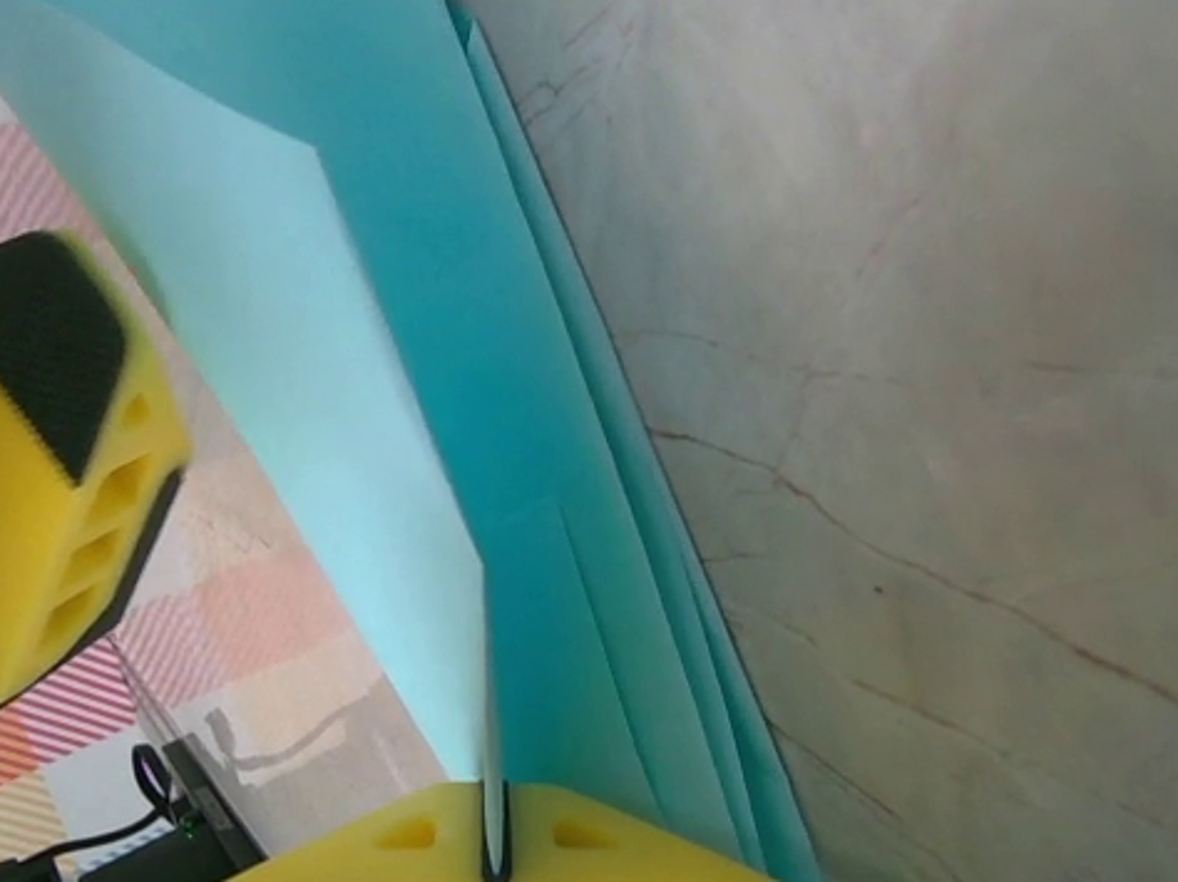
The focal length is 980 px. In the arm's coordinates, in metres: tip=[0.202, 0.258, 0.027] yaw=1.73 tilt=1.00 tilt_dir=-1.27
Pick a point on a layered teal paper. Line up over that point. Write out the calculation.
Layered teal paper: at (227, 48)
Where the gripper would land: (655, 747)
Gap right in the image: about -0.044 m
Gap up in the image: about 0.065 m
Image right, in the arm's axes = (cos(yaw), sin(yaw)) = (cos(1.73), sin(1.73)) = (-0.159, 0.987)
Image up, in the arm's axes = (-sin(yaw), cos(yaw)) = (-0.987, -0.159)
Move = gap right * image right + gap up * image up = -0.044 * (-0.159, 0.987) + 0.065 * (-0.987, -0.159) = (-0.057, -0.054) m
New position = tip + move = (0.202, 0.258) + (-0.057, -0.054) = (0.145, 0.204) m
Distance to move = sqrt((-0.057)^2 + (-0.054)^2) = 0.079 m
Lined up before the move (within 0.02 m)? 0.079 >= 0.02, so no
